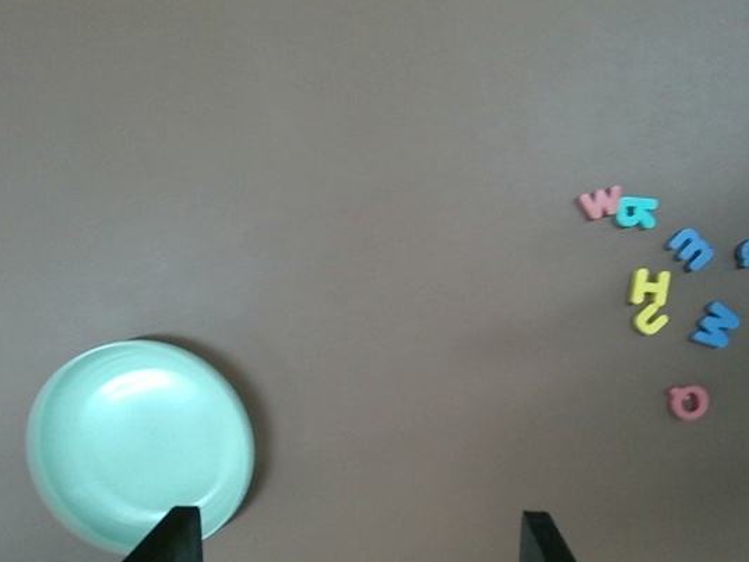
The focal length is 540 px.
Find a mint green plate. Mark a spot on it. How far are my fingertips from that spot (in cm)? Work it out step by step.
Where the fingertips would meet: pixel (363, 537), depth ≈ 16.4 cm
Mint green plate: pixel (139, 431), depth ≈ 50.2 cm
Forward = object depth − fingertip depth = 50.2 − 16.4 = 33.8 cm
Right of the fingertips ≈ -23.0 cm
Down from the fingertips ≈ 2.9 cm
Total distance = √(forward² + right² + down²) = √(33.8² + (-23.0)² + 2.9²) = 41.0 cm
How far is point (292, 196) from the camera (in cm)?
47.6
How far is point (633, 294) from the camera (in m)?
0.48
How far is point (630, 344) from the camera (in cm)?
49.6
